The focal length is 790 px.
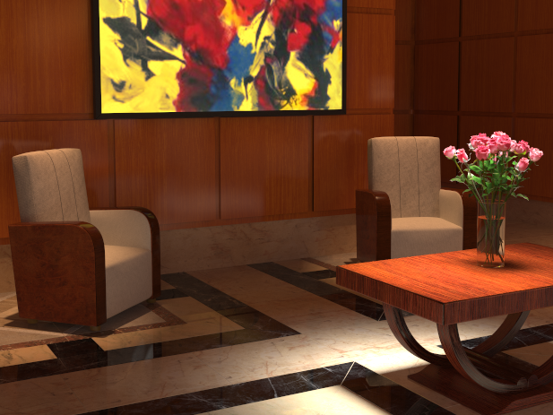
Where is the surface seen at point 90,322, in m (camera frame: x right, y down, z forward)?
(-1.01, 0.62, 4.32)

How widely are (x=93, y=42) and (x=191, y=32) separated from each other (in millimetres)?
703

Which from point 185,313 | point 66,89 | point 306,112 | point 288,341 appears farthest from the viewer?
point 306,112

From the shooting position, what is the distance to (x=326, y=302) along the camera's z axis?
499cm

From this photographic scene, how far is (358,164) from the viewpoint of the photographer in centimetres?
640

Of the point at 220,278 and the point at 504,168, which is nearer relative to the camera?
the point at 504,168

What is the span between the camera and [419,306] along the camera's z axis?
121 inches

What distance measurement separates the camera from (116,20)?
5.24m

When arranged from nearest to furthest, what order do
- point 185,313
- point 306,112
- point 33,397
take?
point 33,397 < point 185,313 < point 306,112

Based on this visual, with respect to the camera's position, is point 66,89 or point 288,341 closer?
point 288,341

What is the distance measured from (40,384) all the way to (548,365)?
2.25 metres

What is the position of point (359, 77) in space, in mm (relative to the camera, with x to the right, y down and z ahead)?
(665, -1037, 6303)

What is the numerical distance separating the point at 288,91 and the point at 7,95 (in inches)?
79.9

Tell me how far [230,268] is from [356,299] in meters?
1.23

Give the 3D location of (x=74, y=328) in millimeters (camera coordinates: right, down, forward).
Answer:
(-1123, 673, 4440)

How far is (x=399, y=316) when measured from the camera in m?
3.49

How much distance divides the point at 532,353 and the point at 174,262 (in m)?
2.69

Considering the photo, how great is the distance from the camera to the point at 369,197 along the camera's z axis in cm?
566

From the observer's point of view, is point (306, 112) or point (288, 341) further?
point (306, 112)

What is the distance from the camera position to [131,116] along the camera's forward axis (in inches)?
211

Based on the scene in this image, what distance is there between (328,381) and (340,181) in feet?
9.45

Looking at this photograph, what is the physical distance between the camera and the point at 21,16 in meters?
5.01

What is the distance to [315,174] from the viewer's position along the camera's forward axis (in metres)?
6.22
